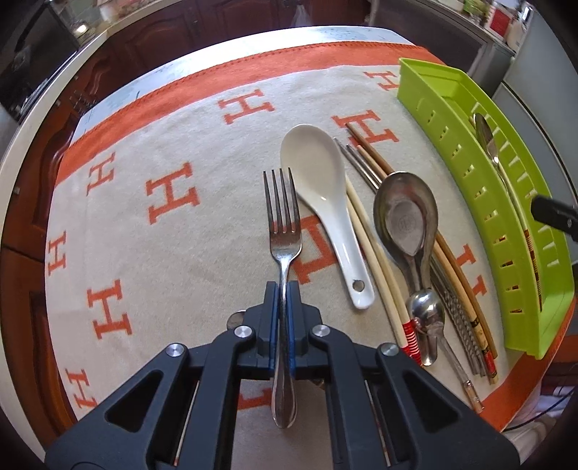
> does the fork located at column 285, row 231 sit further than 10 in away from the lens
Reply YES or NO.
NO
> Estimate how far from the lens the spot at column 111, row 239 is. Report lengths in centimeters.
The spot at column 111, row 239 sits about 14.9 cm away.
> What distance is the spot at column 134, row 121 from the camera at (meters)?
Somewhere near 0.202 m.
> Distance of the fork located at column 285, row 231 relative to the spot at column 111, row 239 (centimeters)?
Approximately 15.0 cm.
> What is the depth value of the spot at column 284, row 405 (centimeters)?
It's 9.8 cm away.
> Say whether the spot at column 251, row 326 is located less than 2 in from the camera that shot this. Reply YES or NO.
NO
